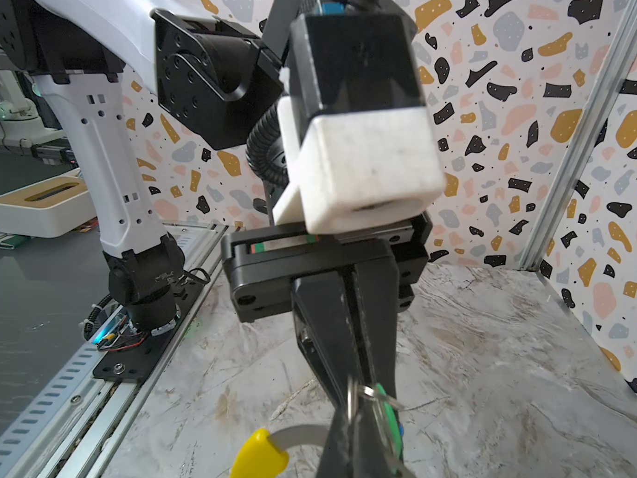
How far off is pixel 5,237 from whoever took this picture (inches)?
28.1 in.
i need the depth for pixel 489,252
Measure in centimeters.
Somewhere near 76.0 cm.
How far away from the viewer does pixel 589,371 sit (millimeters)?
Somewhere near 471 mm.
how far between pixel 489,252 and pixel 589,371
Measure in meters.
0.339 m
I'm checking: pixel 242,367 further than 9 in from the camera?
yes
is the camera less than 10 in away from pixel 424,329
no
